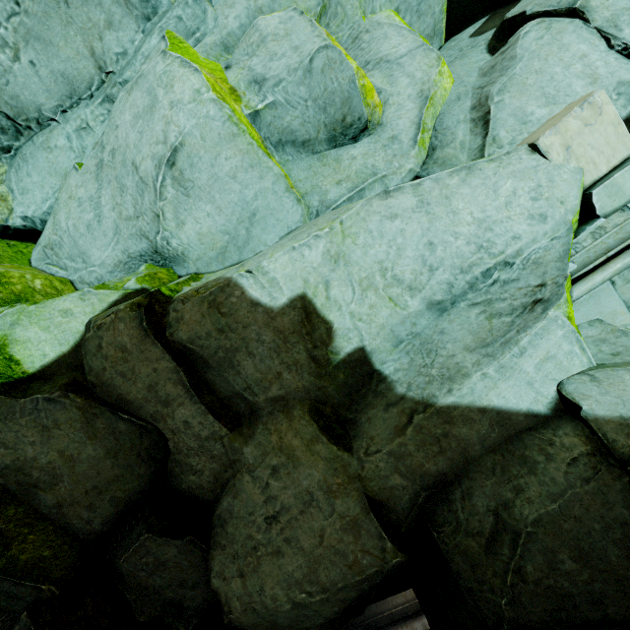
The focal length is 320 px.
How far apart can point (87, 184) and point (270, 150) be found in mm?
2226

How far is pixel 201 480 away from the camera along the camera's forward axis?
2.56 metres

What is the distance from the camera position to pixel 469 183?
7.29ft

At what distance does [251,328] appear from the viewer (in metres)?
2.34

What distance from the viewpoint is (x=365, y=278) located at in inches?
93.2

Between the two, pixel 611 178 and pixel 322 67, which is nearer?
pixel 611 178

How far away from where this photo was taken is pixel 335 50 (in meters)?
3.03

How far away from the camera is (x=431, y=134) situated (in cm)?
352

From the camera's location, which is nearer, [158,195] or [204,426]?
[204,426]

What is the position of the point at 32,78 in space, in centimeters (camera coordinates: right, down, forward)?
(-346, -290, 386)

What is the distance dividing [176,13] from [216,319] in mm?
4125

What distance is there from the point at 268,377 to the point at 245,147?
217 centimetres

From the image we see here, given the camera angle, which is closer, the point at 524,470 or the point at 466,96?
the point at 524,470

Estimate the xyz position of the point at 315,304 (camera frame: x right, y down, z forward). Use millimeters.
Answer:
(4, -77, 2355)

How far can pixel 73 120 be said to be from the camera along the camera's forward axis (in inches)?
163

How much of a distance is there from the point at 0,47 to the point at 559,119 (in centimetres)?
575

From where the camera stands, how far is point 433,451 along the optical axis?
2.08m

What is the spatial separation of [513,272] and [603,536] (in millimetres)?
1567

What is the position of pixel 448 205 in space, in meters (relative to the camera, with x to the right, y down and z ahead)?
(0.95, -0.78, 2.24)

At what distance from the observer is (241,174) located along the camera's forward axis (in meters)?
3.08

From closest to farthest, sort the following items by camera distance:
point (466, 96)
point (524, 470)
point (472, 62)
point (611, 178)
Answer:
point (524, 470)
point (611, 178)
point (466, 96)
point (472, 62)

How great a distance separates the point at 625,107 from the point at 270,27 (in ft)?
11.4

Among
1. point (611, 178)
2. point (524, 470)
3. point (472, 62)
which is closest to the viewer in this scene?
point (524, 470)
